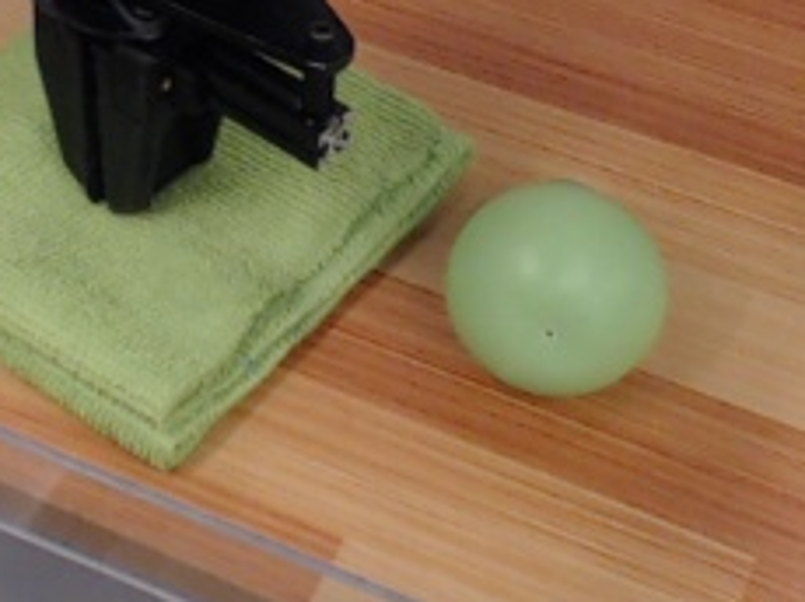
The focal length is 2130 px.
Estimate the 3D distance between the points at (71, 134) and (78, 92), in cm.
1.3
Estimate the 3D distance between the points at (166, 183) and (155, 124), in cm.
2.1
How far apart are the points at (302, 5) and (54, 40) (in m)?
0.057
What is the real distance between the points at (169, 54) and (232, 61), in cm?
1.3
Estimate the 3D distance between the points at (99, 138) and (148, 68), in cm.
4.5
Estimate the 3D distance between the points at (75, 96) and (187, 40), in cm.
3.5
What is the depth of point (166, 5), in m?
0.402
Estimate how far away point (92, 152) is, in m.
0.452
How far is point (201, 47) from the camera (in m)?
0.414
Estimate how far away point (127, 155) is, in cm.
43.5
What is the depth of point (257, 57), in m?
0.416
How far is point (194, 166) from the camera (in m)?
0.455
